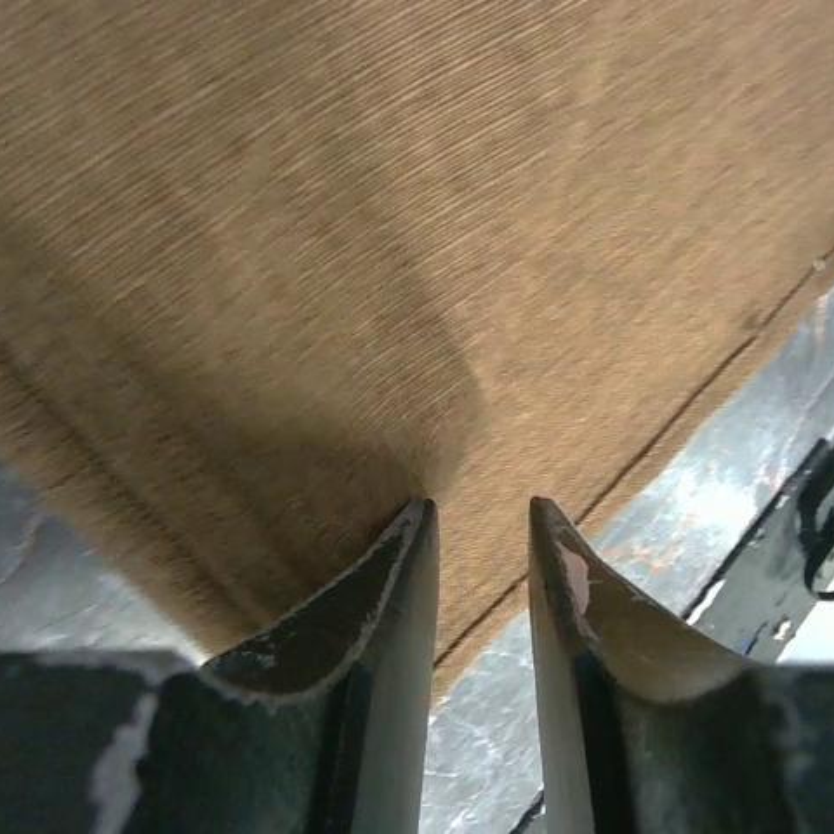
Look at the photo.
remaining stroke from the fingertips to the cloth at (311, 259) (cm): 1.2
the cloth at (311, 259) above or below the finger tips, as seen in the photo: above
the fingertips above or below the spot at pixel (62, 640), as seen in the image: above
